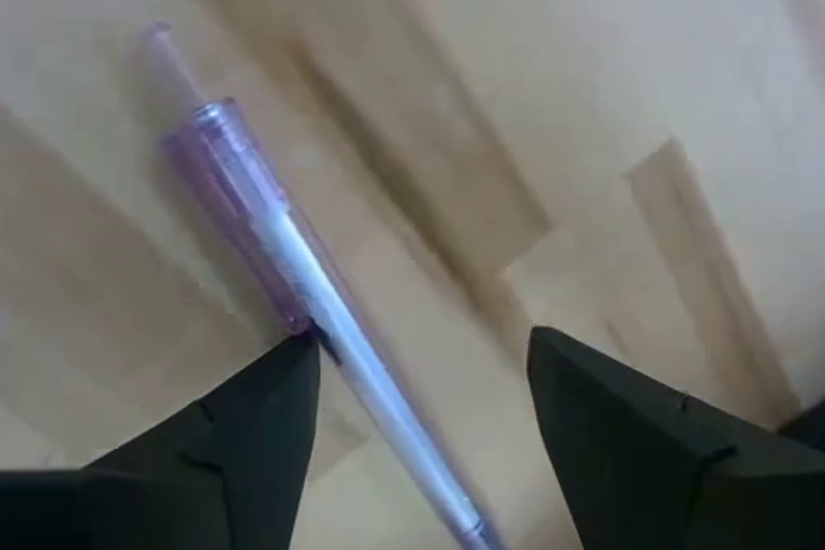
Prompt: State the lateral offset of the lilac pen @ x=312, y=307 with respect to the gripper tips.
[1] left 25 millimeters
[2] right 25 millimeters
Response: [1] left 25 millimeters

